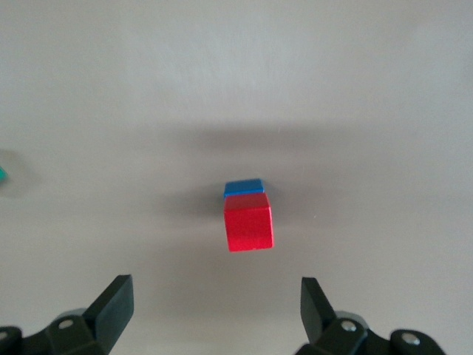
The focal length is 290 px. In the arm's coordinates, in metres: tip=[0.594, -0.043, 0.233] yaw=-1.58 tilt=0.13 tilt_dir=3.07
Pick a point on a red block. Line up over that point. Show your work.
Red block: at (250, 222)
Going straight down, the gripper lands at: (229, 185)
Offset right in the picture ≈ 0.023 m
Offset up in the picture ≈ -0.018 m
Picture right, in the arm's axes = (cos(yaw), sin(yaw)) = (cos(-1.58), sin(-1.58)) = (-0.009, -1.000)
Picture up, in the arm's axes = (-sin(yaw), cos(yaw)) = (1.000, -0.009)
Move = offset right * picture right + offset up * picture up = 0.023 * (-0.009, -1.000) + (-0.018) * (1.000, -0.009) = (-0.018, -0.023) m
New position = tip + move = (0.594, -0.043) + (-0.018, -0.023) = (0.576, -0.066) m
Distance to move = sqrt((-0.018)^2 + (-0.023)^2) = 0.029 m
Already lined up (within 0.02 m)? 0.029 >= 0.02, so no
